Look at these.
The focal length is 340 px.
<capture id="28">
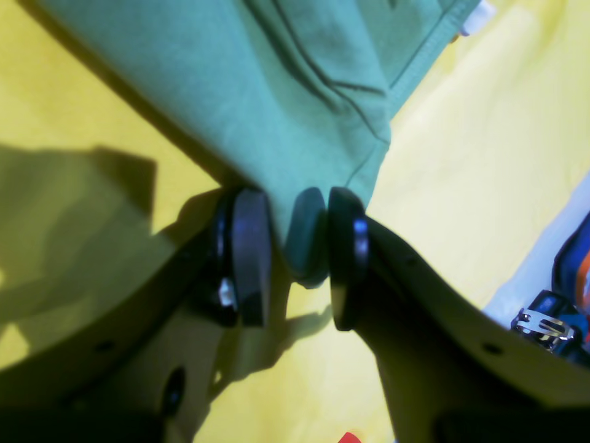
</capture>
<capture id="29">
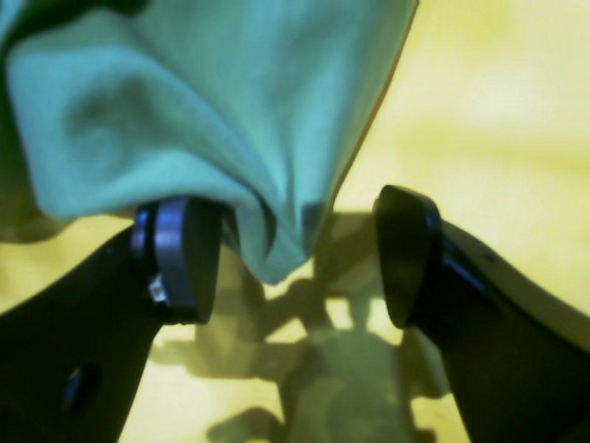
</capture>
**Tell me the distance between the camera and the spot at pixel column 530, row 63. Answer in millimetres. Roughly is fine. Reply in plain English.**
The spot at pixel column 530, row 63 sits 139mm from the camera.

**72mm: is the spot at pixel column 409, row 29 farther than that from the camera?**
yes

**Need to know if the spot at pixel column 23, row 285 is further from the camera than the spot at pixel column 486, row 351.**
yes

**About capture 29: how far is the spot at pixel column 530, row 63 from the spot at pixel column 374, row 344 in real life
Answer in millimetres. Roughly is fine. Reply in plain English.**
The spot at pixel column 374, row 344 and the spot at pixel column 530, row 63 sit about 139mm from each other.

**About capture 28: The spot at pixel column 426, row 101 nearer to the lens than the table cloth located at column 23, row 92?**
no

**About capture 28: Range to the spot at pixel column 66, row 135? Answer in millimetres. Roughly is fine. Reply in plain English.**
The distance from the camera to the spot at pixel column 66, row 135 comes out to 90mm.

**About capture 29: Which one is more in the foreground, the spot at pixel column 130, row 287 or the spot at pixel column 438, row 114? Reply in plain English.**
Of the spot at pixel column 130, row 287 and the spot at pixel column 438, row 114, nearest the camera position is the spot at pixel column 130, row 287.

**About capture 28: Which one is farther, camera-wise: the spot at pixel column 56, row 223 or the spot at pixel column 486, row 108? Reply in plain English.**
Of the spot at pixel column 56, row 223 and the spot at pixel column 486, row 108, the more distant from the viewpoint is the spot at pixel column 486, row 108.

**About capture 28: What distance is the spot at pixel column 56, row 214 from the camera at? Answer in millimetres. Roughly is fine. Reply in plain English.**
The estimated depth of the spot at pixel column 56, row 214 from the camera is 95mm.

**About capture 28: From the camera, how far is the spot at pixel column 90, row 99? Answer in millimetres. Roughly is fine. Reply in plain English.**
The distance from the camera to the spot at pixel column 90, row 99 is 90mm.

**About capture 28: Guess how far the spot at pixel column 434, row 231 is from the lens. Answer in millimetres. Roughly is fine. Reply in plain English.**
In camera coordinates, the spot at pixel column 434, row 231 has a depth of 193mm.

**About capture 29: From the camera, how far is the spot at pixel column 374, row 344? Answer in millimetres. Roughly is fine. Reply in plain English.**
The spot at pixel column 374, row 344 lies at roughly 158mm from the camera.

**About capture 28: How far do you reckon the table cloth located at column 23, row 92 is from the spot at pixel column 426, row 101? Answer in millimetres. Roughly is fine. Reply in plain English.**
A straight line from the table cloth located at column 23, row 92 to the spot at pixel column 426, row 101 would be 146mm long.

